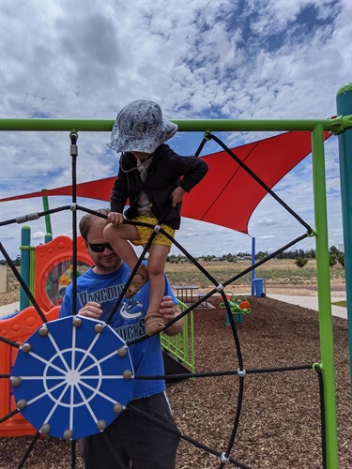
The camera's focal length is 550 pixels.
The circular play panel at pixel [72, 377] has a width of 1.5 ft.
Looking through the camera, the child's shoe at pixel [137, 281] is about 7.3 ft away.
The real width of the man's blue t-shirt at pixel [124, 321] is roughly 2.0 ft.
The white bucket hat at pixel [141, 128] has a width of 0.9 ft.
The estimated width of the child standing on ropes at pixel [147, 195] is 1.1 ft.
